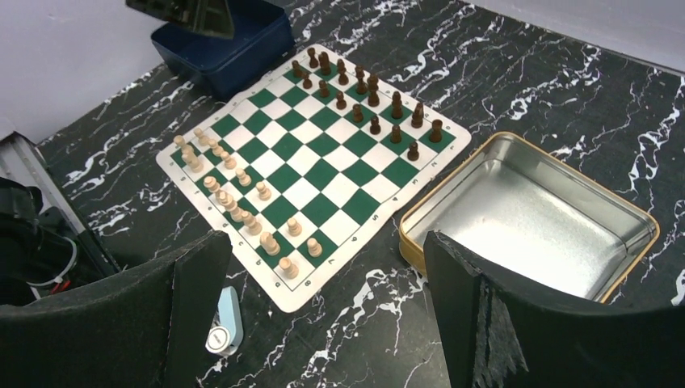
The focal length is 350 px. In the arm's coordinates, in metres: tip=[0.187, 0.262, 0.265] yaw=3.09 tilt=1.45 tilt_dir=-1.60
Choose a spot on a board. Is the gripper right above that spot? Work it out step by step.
Board: pixel (341, 175)
Where the gripper would land: (371, 347)
Error right in the picture ≈ -0.027 m
Error up in the picture ≈ 0.212 m
Picture right, in the arm's axes = (cos(yaw), sin(yaw)) = (cos(3.09), sin(3.09)) = (-0.999, 0.052)
Picture up, in the arm's axes = (-sin(yaw), cos(yaw)) = (-0.052, -0.999)
Move = error right × picture right + error up × picture up = -0.027 × (-0.999, 0.052) + 0.212 × (-0.052, -0.999) = (0.016, -0.213) m
Goal = tip + move = (0.187, 0.262) + (0.016, -0.213) = (0.203, 0.049) m
Distance to move = √(0.016² + (-0.213)²) = 0.214 m
Lined up (within 0.02 m)? 0.214 ≥ 0.02, so no
